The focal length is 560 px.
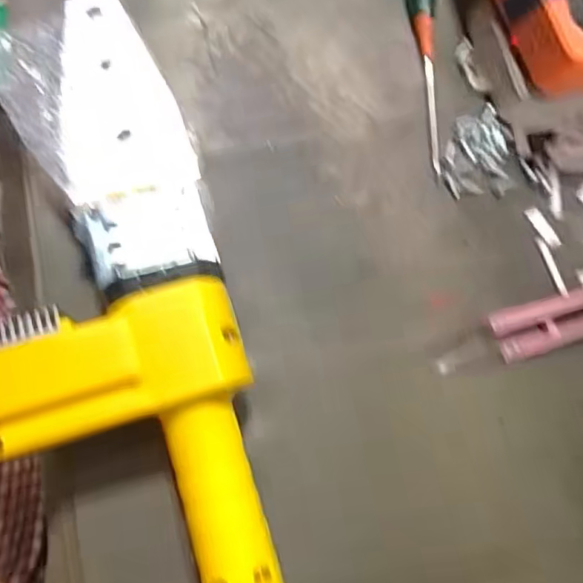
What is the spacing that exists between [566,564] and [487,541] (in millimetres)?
38

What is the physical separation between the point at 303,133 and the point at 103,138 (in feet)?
0.377

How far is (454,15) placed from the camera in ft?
1.119

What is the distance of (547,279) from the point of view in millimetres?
320

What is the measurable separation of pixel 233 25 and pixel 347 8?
0.238ft

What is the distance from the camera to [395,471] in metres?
0.295

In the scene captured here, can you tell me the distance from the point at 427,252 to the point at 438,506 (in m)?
0.127

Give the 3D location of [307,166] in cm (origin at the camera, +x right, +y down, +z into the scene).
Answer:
(0.8, -7.2, 31.8)

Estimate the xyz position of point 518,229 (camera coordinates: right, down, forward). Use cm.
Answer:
(12.3, -3.5, 32.4)

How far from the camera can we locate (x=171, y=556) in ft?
0.900

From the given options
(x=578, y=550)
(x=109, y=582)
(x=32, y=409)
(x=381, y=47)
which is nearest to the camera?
(x=32, y=409)

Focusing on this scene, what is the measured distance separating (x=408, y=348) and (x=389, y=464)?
0.058 metres

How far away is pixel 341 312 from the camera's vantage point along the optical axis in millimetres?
306

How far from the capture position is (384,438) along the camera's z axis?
0.298 meters

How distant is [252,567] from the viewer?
0.786 feet

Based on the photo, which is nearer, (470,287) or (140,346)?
(140,346)

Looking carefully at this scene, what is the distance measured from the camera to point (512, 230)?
0.323 m

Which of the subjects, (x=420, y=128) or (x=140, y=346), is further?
(x=420, y=128)

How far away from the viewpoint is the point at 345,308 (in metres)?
0.307

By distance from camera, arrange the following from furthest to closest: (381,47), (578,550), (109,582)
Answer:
1. (381,47)
2. (578,550)
3. (109,582)

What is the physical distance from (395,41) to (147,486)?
286mm

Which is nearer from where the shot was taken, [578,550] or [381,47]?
[578,550]

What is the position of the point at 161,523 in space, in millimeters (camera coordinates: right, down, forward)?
(-64, 111, 277)
